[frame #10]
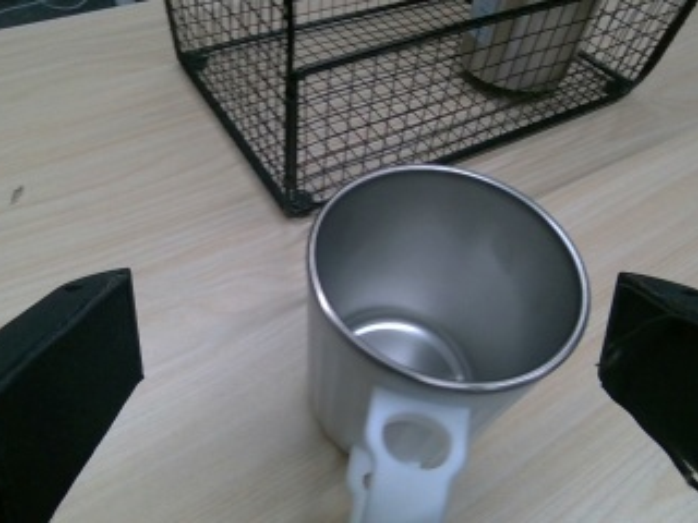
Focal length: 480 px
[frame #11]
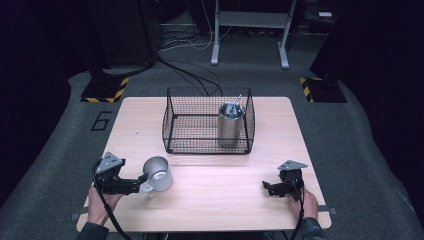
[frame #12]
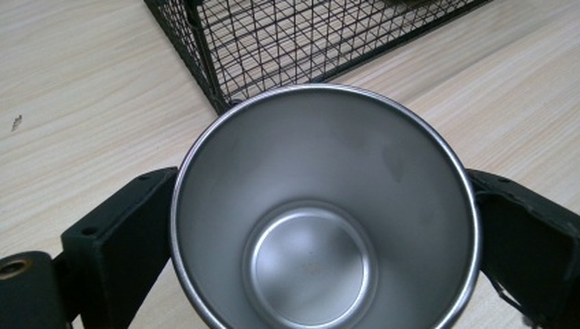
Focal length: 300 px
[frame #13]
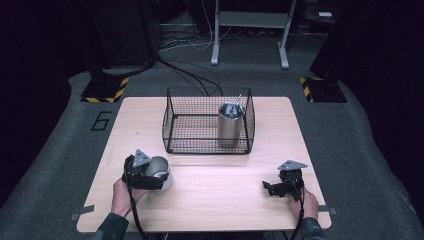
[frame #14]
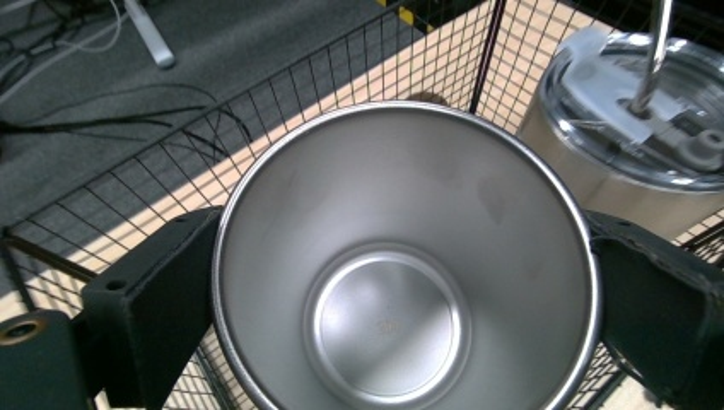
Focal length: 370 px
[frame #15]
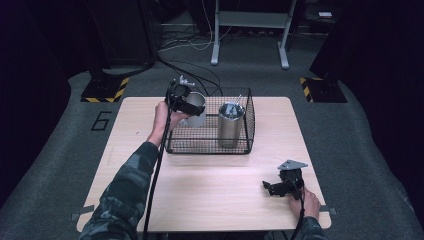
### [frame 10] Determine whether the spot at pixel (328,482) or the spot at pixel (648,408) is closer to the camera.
The spot at pixel (648,408)

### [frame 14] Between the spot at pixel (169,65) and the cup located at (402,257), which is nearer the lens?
The cup located at (402,257)

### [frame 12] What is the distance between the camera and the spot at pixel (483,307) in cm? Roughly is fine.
16 cm

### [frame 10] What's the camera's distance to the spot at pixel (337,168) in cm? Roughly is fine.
31 cm

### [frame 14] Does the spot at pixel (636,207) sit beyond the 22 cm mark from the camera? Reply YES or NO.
NO

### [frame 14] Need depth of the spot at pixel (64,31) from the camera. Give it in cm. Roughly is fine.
154 cm

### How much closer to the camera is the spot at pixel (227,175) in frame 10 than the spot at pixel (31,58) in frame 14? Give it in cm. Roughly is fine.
117 cm

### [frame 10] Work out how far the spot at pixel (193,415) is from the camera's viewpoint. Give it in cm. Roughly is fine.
21 cm

